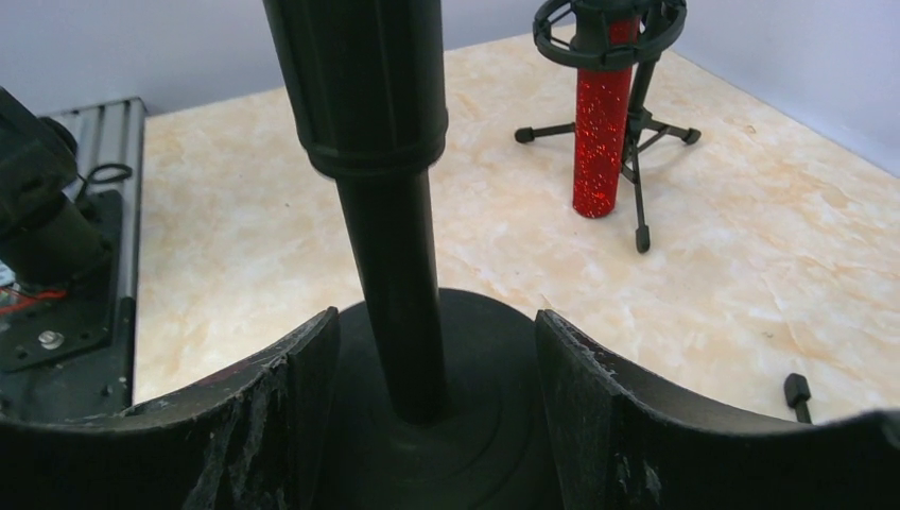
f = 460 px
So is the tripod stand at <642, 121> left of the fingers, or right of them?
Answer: right
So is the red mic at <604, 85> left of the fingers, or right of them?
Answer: right
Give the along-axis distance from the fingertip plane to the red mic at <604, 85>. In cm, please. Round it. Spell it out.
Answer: twenty-three centimetres
